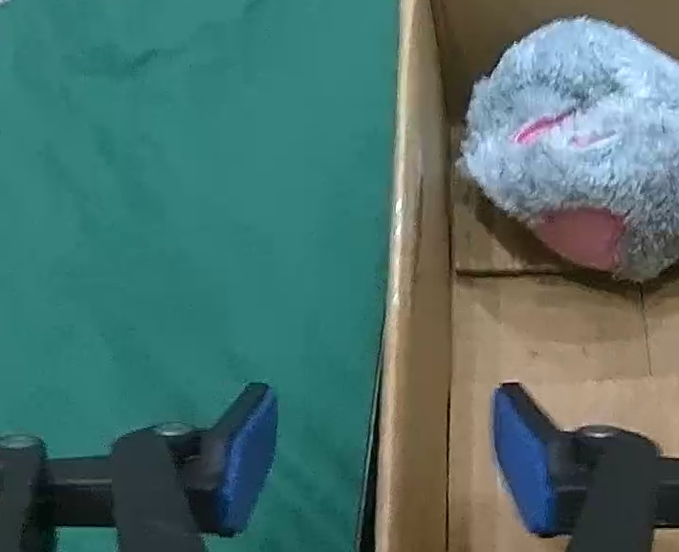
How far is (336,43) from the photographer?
0.356m

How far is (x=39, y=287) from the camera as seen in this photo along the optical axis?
335 mm

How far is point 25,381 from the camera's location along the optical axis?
1.022 ft

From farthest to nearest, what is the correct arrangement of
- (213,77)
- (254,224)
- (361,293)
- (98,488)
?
(213,77) → (254,224) → (361,293) → (98,488)

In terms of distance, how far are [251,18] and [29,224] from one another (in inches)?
6.60

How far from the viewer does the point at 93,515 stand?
3.72 inches

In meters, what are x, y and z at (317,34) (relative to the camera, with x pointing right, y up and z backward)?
(-0.013, 0.127, -0.362)

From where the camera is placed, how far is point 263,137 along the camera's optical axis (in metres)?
0.341

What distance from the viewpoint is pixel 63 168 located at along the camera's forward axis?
36.7cm

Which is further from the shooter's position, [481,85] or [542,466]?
[481,85]

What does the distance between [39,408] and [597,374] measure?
23.8 centimetres

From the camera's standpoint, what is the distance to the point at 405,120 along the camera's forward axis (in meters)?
0.185

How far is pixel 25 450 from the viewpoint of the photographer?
0.091m

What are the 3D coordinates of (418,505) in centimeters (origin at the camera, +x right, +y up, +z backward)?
(1.8, -5.6, -16.6)

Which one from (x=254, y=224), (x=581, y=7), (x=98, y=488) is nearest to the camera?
(x=98, y=488)

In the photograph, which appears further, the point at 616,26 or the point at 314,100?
the point at 314,100

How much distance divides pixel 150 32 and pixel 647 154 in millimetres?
312

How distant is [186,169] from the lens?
345 mm

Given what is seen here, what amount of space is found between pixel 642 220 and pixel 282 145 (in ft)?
0.607

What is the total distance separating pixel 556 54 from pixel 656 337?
0.353ft

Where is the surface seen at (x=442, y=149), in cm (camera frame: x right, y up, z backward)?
(3.5, 4.3, -24.0)

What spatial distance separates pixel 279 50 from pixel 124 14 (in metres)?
0.124

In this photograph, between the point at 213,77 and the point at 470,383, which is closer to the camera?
the point at 470,383
